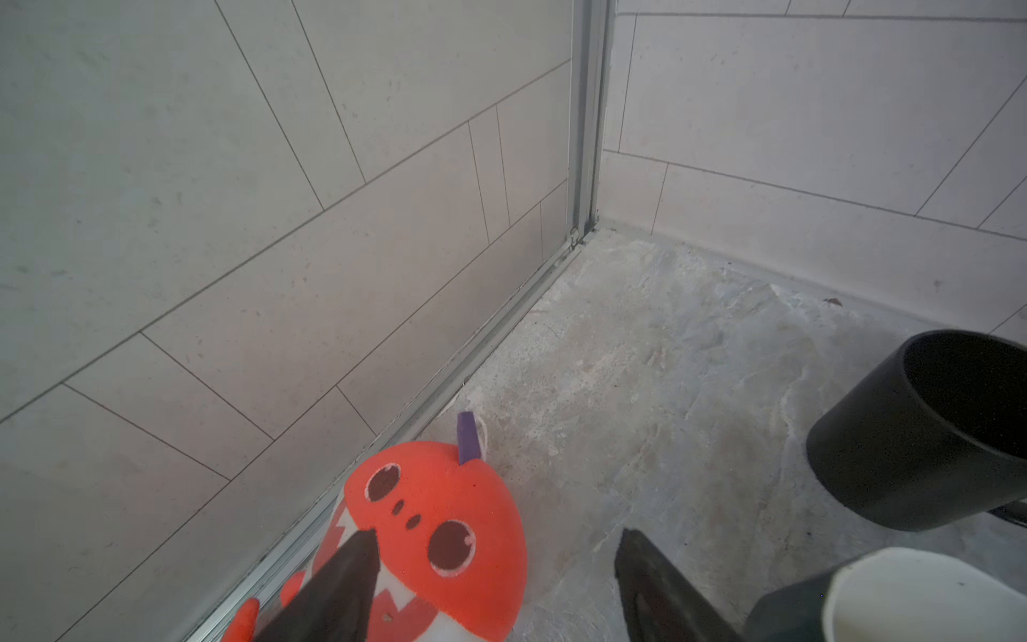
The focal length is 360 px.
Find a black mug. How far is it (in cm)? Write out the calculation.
Location: (918, 446)
Edges: (916, 335), (916, 530)
Size in the image = 530 − 335 = 195 px
Physical size ≈ 11.4 cm
Depth = focal length × physical size / size in the image = 360 × 11.4 / 195 = 21.0 cm
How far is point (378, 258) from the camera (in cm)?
27.3
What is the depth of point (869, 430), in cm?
21.5
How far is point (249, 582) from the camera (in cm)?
28.2
